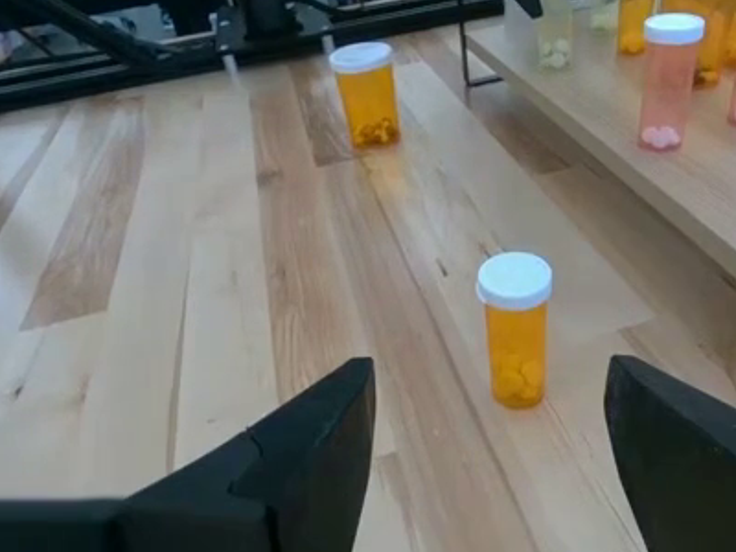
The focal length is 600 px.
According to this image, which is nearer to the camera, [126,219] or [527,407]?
[527,407]

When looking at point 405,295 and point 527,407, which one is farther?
point 405,295

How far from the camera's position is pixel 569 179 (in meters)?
0.374

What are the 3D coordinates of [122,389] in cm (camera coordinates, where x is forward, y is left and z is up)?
(29.3, 11.3, -5.3)

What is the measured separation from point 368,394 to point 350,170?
0.349 meters

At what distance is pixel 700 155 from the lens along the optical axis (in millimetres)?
282

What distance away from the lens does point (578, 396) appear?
0.781 feet

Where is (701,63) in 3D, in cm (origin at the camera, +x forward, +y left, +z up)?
(34.1, -20.3, 13.0)

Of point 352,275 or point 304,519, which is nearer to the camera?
point 304,519

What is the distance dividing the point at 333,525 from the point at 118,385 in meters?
0.242

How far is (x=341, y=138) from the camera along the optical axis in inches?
18.88

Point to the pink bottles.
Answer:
(672, 81)

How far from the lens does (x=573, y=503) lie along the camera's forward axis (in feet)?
0.662

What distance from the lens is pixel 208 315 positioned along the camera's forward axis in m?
0.327

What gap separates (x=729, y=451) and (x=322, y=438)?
0.048 metres

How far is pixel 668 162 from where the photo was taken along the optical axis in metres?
0.282

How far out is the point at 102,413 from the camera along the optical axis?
0.283m

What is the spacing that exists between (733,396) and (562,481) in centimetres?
8.0
